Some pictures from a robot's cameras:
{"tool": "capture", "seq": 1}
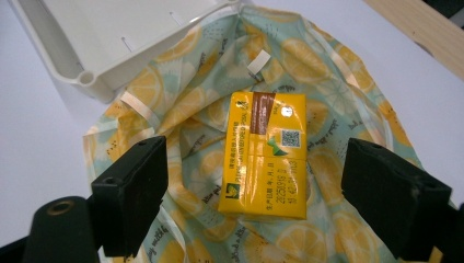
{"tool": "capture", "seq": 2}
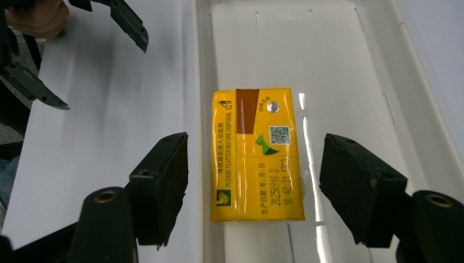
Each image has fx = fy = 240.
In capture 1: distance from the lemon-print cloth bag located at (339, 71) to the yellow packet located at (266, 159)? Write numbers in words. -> six inches
